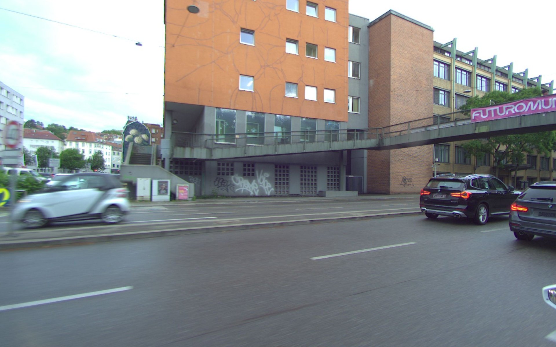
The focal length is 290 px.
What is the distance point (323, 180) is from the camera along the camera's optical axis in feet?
92.4

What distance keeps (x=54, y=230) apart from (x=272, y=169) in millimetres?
20100

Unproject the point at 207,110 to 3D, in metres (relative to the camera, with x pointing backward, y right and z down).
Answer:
(-23.84, -6.05, -5.25)

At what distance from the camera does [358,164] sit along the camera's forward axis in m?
34.1

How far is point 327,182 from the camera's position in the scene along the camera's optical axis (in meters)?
28.5

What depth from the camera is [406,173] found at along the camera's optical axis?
105 ft

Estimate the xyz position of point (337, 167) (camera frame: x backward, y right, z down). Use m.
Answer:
(-28.85, 5.81, -0.79)

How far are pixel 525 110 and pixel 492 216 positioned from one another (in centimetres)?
1637

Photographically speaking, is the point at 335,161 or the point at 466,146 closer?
the point at 335,161

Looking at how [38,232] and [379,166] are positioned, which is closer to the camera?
[38,232]

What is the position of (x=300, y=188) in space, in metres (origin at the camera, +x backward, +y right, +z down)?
(-27.34, 1.91, 1.23)

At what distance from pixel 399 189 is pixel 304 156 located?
12.1 meters

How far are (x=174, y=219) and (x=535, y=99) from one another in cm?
2154

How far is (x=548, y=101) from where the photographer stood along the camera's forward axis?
17.0m

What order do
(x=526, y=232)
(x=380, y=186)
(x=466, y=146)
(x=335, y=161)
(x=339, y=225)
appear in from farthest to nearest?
(x=466, y=146) > (x=380, y=186) > (x=335, y=161) > (x=339, y=225) > (x=526, y=232)

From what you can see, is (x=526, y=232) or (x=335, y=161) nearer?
(x=526, y=232)

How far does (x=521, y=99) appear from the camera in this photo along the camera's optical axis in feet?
59.1

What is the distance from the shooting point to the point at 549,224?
554 centimetres

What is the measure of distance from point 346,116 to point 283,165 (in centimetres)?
851

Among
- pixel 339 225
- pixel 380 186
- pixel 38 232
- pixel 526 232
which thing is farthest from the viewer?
pixel 380 186

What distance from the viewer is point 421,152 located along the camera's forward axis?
110 feet

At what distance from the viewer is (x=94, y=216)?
8.45 m

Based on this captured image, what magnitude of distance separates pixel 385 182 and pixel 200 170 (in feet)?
64.2
